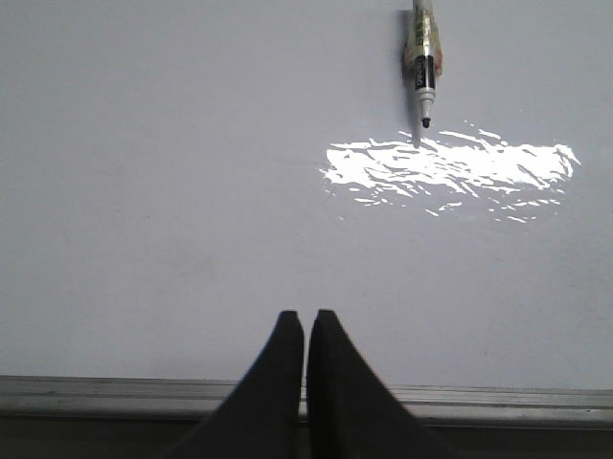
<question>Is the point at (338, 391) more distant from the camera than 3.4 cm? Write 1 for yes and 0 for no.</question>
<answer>1</answer>
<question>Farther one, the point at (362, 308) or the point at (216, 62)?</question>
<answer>The point at (216, 62).</answer>
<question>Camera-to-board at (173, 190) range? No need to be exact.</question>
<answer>33 cm.</answer>
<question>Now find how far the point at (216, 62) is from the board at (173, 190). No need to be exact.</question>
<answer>11 cm.</answer>
